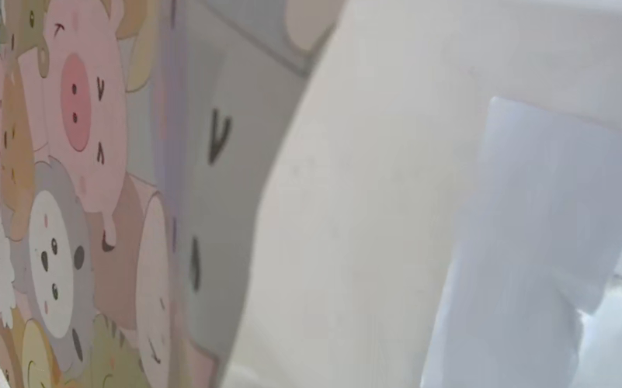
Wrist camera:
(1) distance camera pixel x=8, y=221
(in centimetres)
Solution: 19.4 cm
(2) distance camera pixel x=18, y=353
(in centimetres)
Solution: 19.0 cm
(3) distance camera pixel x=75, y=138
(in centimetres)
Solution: 13.5 cm
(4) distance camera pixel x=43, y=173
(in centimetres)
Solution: 15.9 cm
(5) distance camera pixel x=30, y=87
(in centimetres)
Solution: 16.6 cm
